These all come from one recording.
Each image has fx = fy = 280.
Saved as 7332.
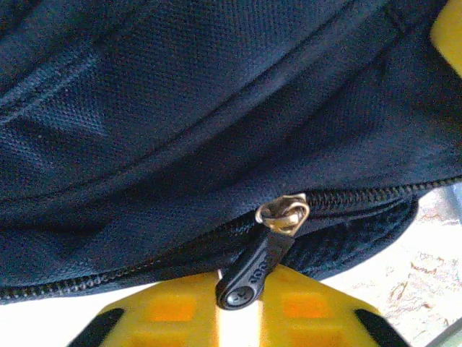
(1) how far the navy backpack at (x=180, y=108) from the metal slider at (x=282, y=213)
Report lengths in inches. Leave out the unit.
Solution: 1.5
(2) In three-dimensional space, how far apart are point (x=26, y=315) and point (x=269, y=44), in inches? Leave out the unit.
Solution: 5.5
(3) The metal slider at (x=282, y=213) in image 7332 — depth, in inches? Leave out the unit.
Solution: 3.1
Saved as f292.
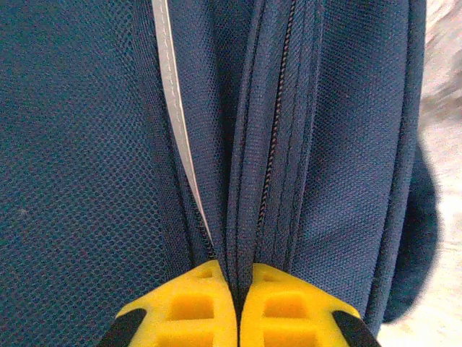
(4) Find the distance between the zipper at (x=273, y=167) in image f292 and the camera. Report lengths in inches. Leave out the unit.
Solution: 3.6
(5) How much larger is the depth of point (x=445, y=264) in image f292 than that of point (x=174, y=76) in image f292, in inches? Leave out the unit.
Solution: 5.3
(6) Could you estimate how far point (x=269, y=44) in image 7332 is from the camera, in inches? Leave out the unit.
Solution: 2.6
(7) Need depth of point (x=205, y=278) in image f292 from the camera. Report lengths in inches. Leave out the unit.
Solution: 3.1
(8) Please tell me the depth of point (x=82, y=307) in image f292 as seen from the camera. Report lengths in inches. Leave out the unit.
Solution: 3.9
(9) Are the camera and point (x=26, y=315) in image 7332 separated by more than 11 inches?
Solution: No
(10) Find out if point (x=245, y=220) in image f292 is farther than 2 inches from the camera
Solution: Yes
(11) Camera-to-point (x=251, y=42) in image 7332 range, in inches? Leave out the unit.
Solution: 2.5
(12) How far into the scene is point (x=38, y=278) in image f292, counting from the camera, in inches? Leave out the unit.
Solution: 3.9
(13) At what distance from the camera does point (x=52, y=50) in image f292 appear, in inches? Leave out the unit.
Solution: 4.4
